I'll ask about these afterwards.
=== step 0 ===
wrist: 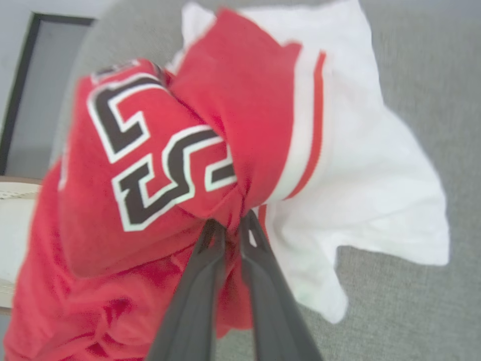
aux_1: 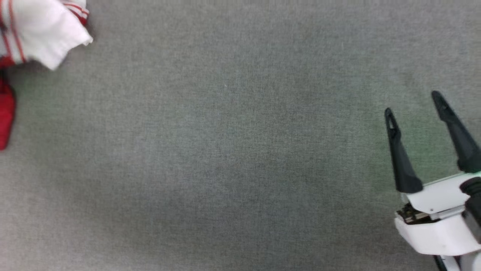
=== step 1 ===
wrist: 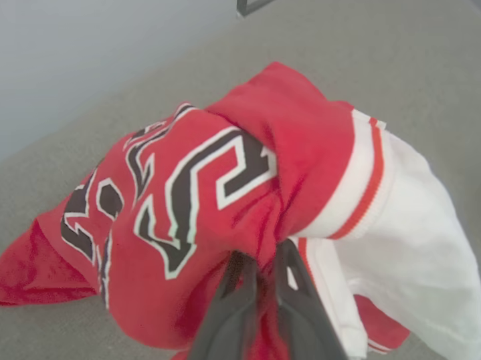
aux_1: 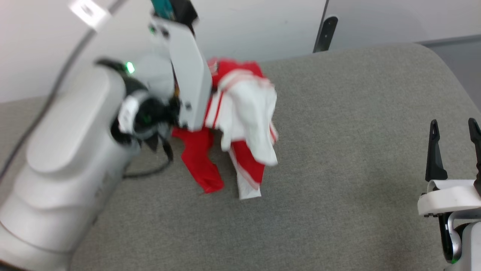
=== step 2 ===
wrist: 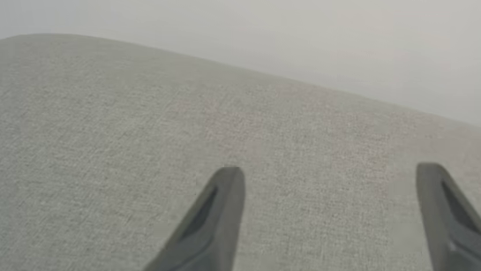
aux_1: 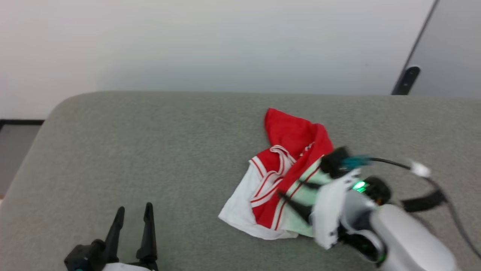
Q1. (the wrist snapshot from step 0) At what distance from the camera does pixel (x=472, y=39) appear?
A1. about 6.7 inches

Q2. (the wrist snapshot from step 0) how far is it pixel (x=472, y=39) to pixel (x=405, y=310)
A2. about 7.7 inches

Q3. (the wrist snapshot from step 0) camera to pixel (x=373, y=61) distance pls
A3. about 6.9 inches

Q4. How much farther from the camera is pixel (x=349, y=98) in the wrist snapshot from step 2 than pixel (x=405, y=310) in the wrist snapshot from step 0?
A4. 10.3 inches

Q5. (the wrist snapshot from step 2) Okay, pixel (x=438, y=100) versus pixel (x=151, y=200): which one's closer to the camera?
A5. pixel (x=151, y=200)

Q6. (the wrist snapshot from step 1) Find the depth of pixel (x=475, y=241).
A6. about 14.0 inches

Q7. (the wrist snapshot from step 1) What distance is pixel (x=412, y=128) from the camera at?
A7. about 15.2 inches

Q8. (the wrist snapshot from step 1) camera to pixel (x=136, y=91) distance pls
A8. about 13.4 inches

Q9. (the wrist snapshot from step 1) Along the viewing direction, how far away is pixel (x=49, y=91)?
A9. about 19.2 inches

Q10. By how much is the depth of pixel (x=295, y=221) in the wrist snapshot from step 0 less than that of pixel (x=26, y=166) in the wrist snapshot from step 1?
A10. 7.7 inches

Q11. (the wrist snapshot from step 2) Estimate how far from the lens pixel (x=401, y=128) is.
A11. about 14.6 inches

